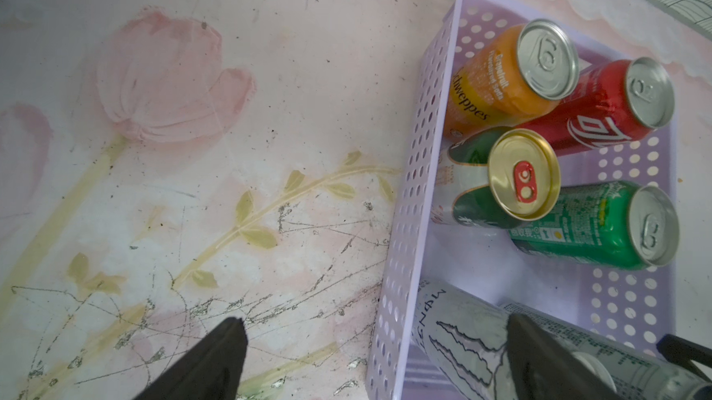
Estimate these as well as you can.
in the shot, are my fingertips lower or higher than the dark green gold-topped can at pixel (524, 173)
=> Lower
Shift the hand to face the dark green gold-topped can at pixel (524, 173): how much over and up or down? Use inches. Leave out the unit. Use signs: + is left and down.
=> (-3.7, -0.5)
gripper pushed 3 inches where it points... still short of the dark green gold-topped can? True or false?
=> True
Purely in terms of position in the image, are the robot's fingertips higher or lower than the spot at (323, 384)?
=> Higher
